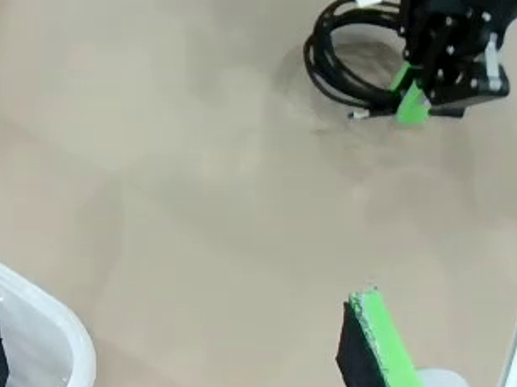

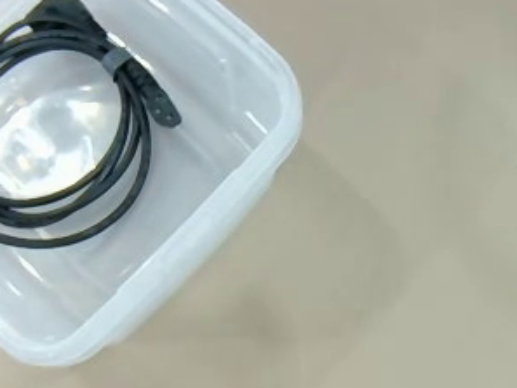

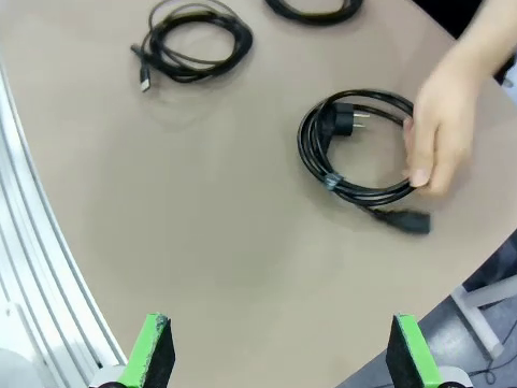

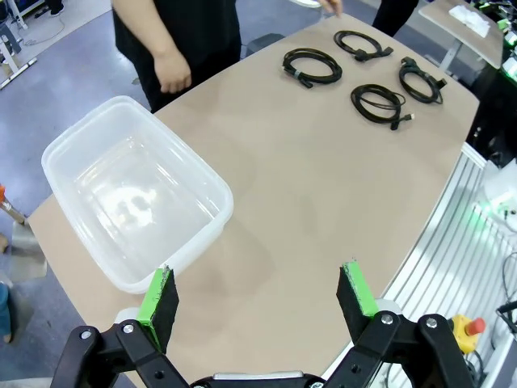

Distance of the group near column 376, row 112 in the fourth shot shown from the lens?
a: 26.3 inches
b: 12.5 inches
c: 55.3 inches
a
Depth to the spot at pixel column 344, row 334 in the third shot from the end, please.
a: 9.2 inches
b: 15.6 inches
b
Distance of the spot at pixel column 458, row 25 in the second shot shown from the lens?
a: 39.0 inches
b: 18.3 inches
b
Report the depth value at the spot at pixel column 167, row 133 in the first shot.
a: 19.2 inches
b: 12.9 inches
a
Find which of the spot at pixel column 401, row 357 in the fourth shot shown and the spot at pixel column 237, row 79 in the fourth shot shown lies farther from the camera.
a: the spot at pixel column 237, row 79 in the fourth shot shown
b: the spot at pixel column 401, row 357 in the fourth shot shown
a
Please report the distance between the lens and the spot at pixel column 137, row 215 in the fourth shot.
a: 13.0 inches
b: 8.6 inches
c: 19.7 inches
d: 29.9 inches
c
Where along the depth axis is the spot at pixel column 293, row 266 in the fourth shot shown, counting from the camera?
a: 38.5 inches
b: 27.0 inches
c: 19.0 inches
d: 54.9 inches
c
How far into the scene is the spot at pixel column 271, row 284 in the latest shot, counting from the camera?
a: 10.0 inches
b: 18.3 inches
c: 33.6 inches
b
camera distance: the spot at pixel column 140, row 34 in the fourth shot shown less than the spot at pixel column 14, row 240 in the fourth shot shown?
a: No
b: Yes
b
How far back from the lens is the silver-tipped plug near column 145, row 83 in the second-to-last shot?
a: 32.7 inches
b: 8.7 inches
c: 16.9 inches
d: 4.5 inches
c
